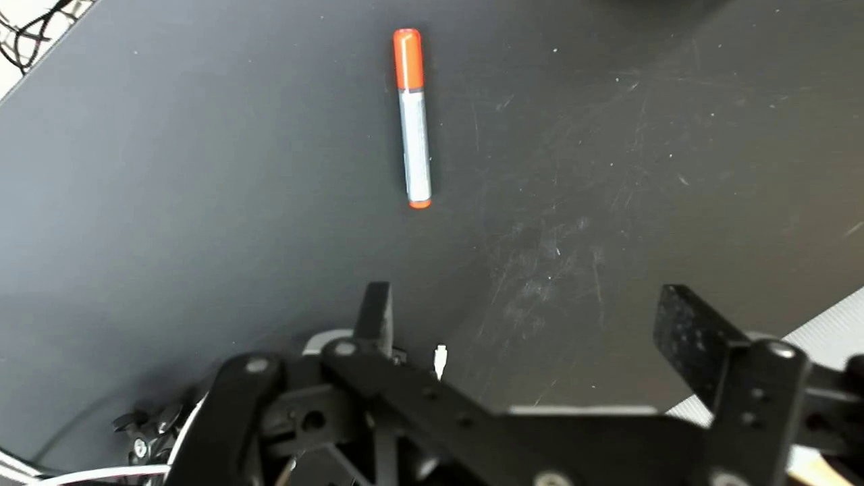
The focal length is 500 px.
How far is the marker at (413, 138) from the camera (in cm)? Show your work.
Physical size ≈ 13.0 cm
Opposite edges: (406, 28), (419, 208)
Size in the image = √((419 − 406)² + (208 − 28)²) = 180 px
Depth = focal length × physical size ÷ size in the image = 500 × 13.0 ÷ 180 = 36.1 cm
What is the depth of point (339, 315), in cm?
44.8
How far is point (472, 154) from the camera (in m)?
0.394
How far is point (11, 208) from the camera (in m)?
0.342
